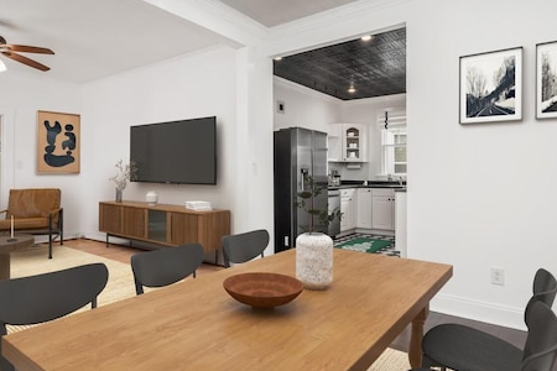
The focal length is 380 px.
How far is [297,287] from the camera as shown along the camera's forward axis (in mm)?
1358

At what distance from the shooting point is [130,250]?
5.83 meters

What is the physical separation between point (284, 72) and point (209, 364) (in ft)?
18.0

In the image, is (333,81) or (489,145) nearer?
(489,145)

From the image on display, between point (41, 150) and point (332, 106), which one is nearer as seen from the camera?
point (41, 150)

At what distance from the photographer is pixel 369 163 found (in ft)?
26.7

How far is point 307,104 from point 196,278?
18.9ft

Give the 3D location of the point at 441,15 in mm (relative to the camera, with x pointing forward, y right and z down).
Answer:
(3137, 1359, -1423)

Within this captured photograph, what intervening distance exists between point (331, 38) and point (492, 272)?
255cm

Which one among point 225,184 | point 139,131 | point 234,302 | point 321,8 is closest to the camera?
point 234,302

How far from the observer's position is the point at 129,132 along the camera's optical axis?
617 centimetres

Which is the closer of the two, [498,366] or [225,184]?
[498,366]

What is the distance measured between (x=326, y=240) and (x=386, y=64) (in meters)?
4.54

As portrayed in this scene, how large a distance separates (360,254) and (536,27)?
2.16 metres

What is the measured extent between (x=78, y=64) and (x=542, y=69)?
5.79 meters

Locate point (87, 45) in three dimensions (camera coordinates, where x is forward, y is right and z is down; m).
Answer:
(4.81, -2.42, -1.78)

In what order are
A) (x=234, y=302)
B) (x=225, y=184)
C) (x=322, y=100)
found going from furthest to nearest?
(x=322, y=100), (x=225, y=184), (x=234, y=302)

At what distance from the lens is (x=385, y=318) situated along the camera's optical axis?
123cm

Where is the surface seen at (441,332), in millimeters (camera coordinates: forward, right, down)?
(1714, 717, 643)

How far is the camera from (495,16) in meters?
2.89

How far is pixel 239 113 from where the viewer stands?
4267 mm

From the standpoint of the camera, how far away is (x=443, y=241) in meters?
3.18

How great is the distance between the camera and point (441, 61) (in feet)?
10.3
